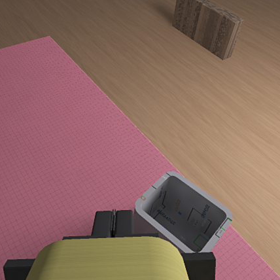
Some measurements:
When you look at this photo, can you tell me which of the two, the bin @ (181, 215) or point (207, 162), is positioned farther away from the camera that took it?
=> Point (207, 162)
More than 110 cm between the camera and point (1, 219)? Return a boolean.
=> False
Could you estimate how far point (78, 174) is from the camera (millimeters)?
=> Approximately 517 mm
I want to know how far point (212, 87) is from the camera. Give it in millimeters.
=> Approximately 2175 mm
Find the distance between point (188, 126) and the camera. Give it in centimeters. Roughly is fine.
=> Approximately 189 cm
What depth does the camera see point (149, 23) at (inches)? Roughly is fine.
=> Approximately 108 in
